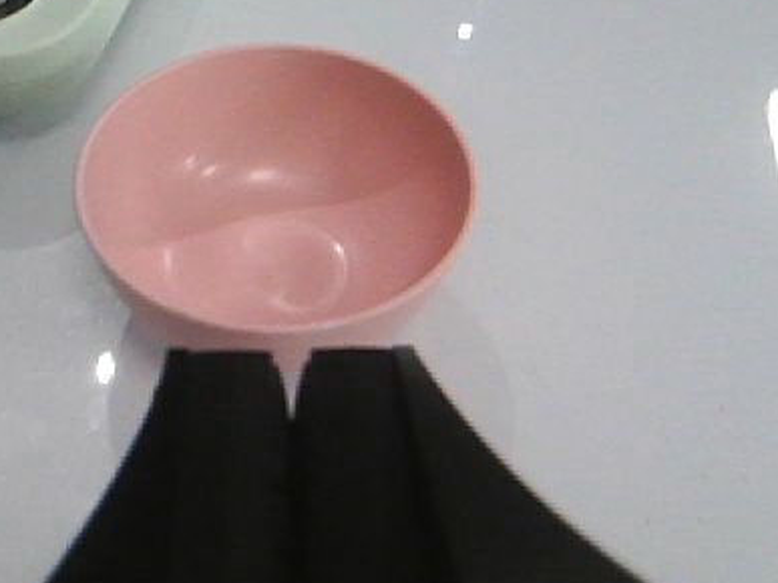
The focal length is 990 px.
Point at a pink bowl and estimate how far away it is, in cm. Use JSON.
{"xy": [276, 193], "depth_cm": 38.5}
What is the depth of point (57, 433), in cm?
32.3
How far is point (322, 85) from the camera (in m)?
0.38
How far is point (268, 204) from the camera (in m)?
0.38
